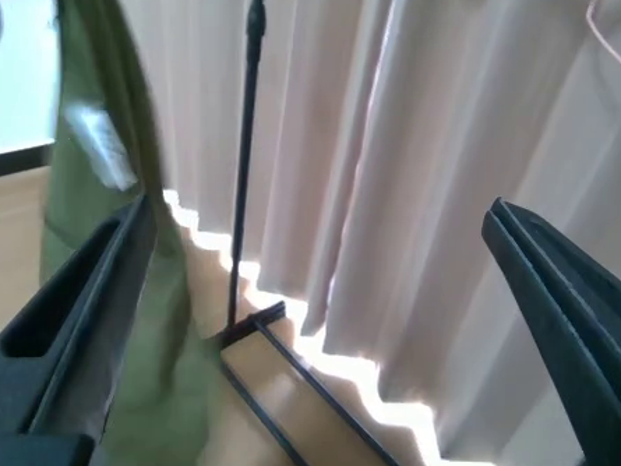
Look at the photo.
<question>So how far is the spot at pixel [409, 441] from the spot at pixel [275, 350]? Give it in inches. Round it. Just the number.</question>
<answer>15</answer>
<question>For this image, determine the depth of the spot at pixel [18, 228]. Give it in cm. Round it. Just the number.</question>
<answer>147</answer>
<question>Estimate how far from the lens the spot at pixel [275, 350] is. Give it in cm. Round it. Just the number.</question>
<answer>118</answer>
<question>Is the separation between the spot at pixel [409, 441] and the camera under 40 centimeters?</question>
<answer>no</answer>
